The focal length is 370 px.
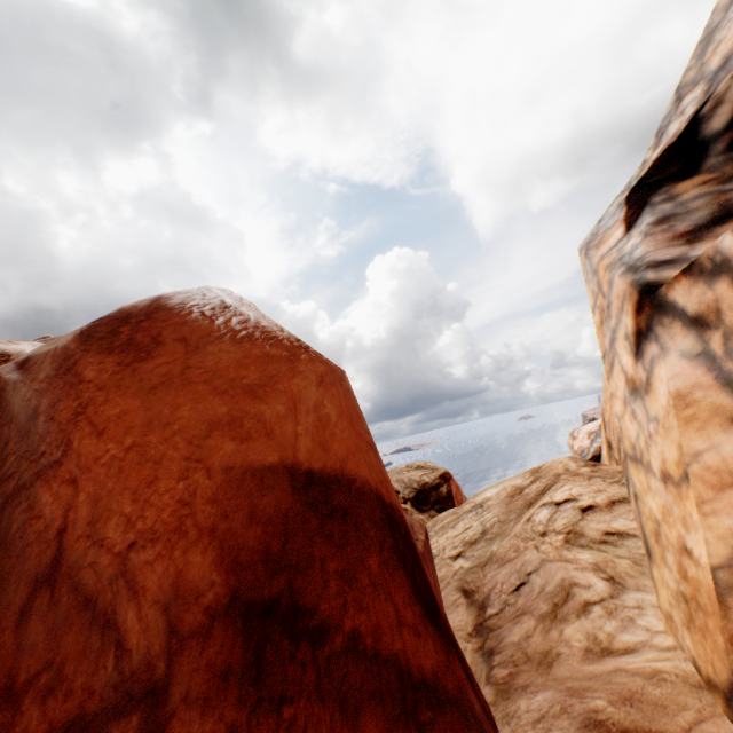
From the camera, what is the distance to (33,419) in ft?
6.75

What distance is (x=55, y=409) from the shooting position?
6.55 ft

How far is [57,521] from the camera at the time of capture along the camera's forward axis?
1687 mm

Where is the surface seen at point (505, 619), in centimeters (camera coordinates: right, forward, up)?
(350, 923, -636)

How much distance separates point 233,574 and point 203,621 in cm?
16

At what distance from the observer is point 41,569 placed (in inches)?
63.3

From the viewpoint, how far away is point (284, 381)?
6.38 feet

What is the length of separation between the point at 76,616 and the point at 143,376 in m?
1.06

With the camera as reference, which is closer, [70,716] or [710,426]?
[70,716]

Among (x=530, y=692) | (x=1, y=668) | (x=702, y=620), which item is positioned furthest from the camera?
(x=530, y=692)

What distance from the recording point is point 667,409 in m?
5.55

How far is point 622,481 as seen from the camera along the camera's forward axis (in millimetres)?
12336

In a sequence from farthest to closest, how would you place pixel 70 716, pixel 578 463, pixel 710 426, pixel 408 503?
pixel 408 503
pixel 578 463
pixel 710 426
pixel 70 716

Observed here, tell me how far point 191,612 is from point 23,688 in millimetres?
786

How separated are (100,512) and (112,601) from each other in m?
0.39

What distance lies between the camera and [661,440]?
5.83 meters

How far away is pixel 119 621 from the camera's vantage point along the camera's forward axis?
134cm

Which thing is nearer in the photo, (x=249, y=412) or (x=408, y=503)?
(x=249, y=412)

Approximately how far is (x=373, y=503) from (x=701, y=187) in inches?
386

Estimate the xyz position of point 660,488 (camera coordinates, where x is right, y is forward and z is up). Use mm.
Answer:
(4813, 6004, -1998)

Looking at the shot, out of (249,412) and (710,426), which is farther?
(710,426)

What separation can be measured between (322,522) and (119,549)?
83cm

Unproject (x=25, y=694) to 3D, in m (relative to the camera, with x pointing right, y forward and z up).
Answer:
(-1.27, 1.36, -1.22)
